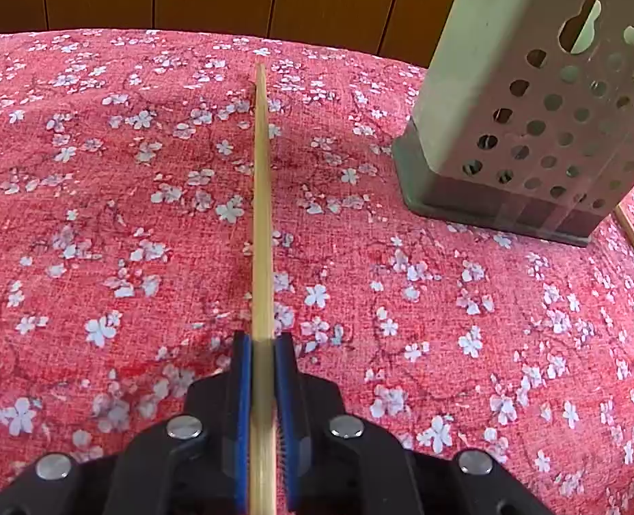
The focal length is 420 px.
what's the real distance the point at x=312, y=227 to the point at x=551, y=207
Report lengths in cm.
12.5 centimetres.
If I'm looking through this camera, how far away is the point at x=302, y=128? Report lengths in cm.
20.4 centimetres.
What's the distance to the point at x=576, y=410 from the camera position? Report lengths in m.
0.140 metres.
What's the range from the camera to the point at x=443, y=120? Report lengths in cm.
16.4 centimetres.
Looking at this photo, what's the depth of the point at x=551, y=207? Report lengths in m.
0.189 metres.
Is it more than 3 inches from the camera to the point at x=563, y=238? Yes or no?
Yes.
